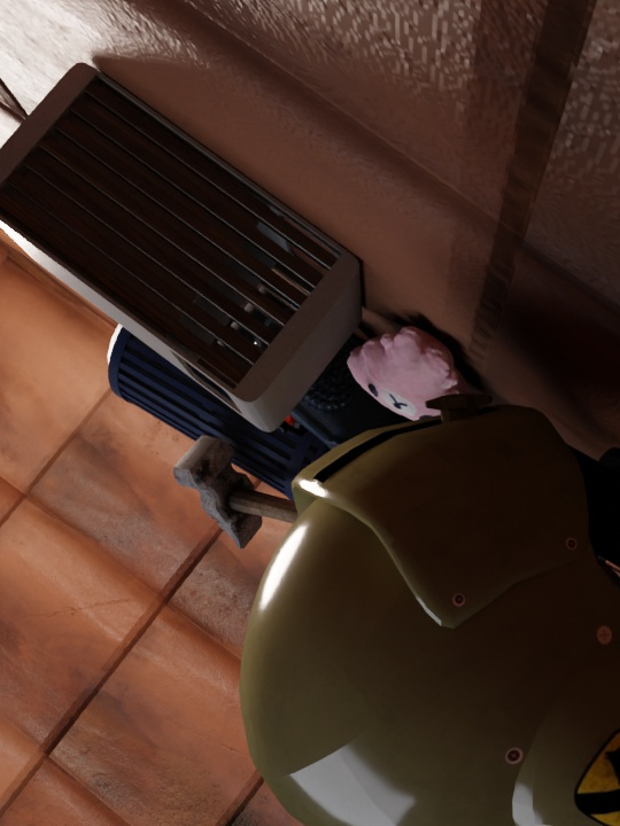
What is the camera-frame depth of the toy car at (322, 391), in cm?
86.9
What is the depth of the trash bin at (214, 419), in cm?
101.4
